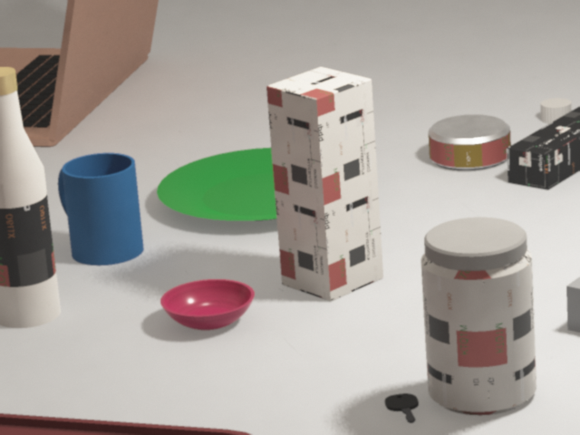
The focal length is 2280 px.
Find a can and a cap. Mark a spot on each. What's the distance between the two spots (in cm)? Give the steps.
Can: at (468, 142), depth: about 232.6 cm
Cap: at (554, 109), depth: about 245.0 cm
Offset across the image: about 10.9 cm
Depth offset = 245.0 - 232.6 = 12.4 cm
Distance = sqrt(offset across the image^2 + depth offset^2) = sqrt(10.9^2 + 12.4^2) = 16.5 cm
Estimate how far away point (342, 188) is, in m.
2.03
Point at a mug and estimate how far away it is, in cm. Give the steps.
Position in the image: (101, 208)
Edge pixels: (94, 154), (105, 265)
Size in pixels = sqrt((105 - 94)^2 + (265 - 154)^2) = 112 px
True size: about 11.2 cm
Distance = focal length * true size / size in pixels = 2280 * 11.2 / 112 = 228.0 cm
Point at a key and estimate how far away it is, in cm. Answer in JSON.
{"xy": [402, 404], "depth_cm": 183.5}
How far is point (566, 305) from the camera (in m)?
2.00
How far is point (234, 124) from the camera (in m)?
2.53
